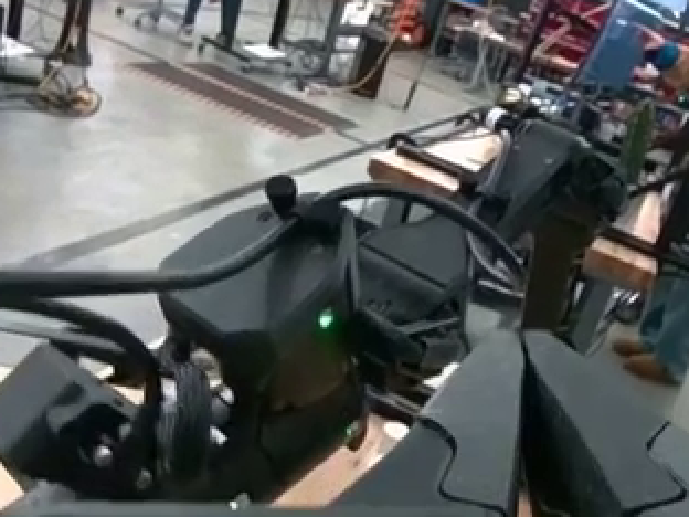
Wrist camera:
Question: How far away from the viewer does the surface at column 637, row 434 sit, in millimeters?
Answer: 67 millimeters.

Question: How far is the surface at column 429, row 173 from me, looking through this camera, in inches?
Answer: 72.7 inches.

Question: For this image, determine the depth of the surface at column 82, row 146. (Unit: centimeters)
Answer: 362.2 centimeters.

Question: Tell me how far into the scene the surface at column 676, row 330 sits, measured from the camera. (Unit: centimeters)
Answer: 279.2 centimeters.

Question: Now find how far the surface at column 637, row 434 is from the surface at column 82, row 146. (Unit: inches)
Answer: 149.8 inches.

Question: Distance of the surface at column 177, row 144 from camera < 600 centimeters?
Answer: Yes.

